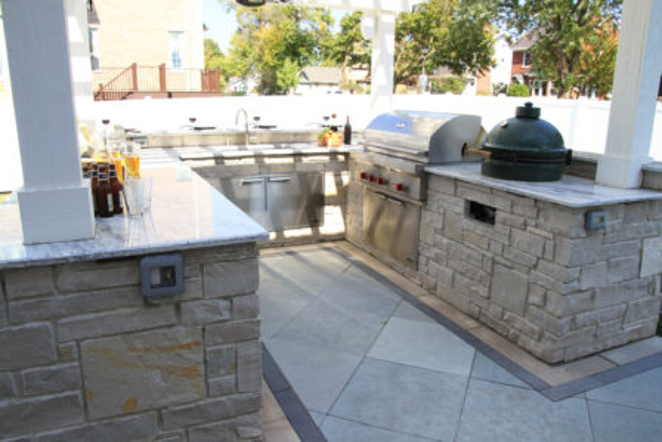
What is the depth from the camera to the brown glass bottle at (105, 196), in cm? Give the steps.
Opposite edges: (102, 177), (104, 217)
Physical span across the line of sight ≈ 18.4 cm
Span in pixels = √((104 − 102)² + (217 − 177)²) = 40 px
Focal length ≈ 500 px
Depth = focal length × physical span ÷ span in pixels = 500 × 18.4 ÷ 40 = 230.0 cm
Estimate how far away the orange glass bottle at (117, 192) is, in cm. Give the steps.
Opposite edges: (113, 165), (120, 213)
Physical span across the line of sight ≈ 23.0 cm
Span in pixels = √((120 − 113)² + (213 − 165)²) = 49 px
Depth = focal length × physical span ÷ span in pixels = 500 × 23.0 ÷ 49 = 234.7 cm
